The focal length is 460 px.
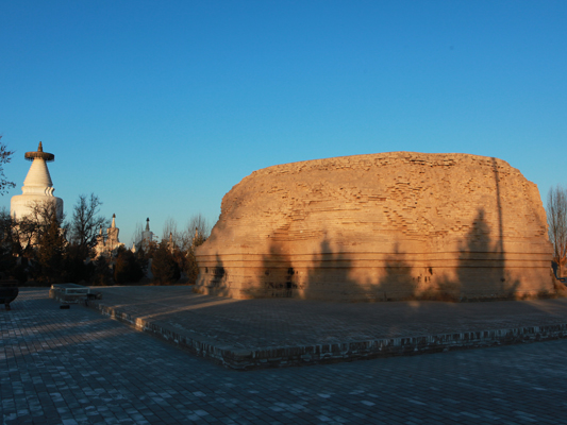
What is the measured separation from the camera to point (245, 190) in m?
19.0

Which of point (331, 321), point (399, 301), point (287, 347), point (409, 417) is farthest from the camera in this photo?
point (399, 301)

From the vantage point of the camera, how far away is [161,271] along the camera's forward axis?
29.9 meters

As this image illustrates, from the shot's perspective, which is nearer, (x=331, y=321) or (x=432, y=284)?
(x=331, y=321)

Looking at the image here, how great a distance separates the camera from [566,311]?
39.2 ft

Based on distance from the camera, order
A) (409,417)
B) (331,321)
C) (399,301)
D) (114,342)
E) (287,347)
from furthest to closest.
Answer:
(399,301)
(331,321)
(114,342)
(287,347)
(409,417)

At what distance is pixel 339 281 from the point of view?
14.8 metres

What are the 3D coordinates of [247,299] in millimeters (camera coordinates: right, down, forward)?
(-1227, 2939, 15671)

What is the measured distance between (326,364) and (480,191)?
38.3 feet

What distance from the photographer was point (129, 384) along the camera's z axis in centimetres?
527

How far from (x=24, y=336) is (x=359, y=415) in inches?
270

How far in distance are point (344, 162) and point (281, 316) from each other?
739 centimetres

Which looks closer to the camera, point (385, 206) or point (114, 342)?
point (114, 342)

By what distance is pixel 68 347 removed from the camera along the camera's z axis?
24.1 ft

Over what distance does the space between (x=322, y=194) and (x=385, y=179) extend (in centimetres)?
219

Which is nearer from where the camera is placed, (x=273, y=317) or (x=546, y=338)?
(x=546, y=338)

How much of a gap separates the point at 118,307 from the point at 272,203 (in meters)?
6.86

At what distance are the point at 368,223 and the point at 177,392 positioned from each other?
11.0 metres

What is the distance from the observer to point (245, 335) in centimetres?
786

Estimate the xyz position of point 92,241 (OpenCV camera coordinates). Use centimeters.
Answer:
(-1501, 230, 3606)

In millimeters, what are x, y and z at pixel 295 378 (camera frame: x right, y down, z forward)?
(142, 2033, 5655)

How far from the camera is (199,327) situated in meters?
8.67

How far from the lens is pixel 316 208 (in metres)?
16.0
